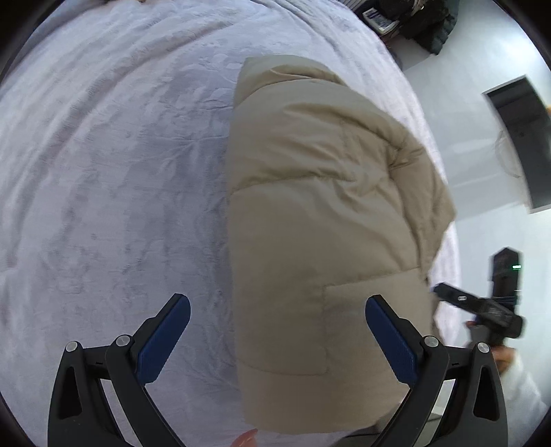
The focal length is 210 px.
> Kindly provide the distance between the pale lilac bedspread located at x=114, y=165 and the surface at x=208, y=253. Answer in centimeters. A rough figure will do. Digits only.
15
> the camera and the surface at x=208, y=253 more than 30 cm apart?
no
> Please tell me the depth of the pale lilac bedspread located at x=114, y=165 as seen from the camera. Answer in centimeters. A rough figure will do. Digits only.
18
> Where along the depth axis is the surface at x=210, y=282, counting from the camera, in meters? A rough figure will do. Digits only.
0.20
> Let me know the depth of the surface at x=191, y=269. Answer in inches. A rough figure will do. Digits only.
8
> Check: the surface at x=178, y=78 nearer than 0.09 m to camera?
no
